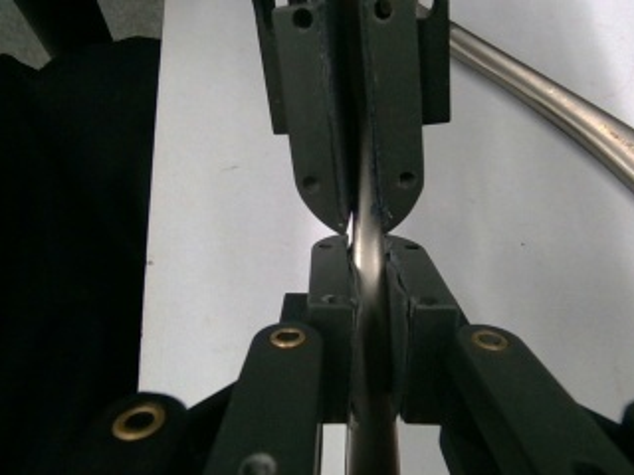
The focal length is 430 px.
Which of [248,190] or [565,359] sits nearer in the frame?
[565,359]

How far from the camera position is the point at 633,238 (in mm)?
142

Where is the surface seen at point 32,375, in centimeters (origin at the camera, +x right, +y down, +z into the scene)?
(-13.0, 6.3, 19.6)

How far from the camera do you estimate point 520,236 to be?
0.145 m

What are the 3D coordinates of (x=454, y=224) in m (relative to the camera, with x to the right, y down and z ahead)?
(0.047, -0.004, 0.148)

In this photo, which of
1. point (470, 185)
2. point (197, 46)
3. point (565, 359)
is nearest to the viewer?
point (565, 359)

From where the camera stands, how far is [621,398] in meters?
0.126

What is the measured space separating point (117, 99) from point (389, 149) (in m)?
0.215

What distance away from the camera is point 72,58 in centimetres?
25.2

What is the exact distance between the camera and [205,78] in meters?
0.177

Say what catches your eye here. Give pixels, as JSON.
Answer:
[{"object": "steel utensil", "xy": [367, 262]}]

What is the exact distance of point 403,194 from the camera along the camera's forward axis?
0.227 ft

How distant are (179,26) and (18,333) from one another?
0.513ft

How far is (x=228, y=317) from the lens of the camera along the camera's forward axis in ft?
0.468

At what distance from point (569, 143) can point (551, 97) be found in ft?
0.058

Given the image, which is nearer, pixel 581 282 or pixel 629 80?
pixel 581 282

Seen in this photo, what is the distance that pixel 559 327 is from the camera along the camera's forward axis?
0.440 ft
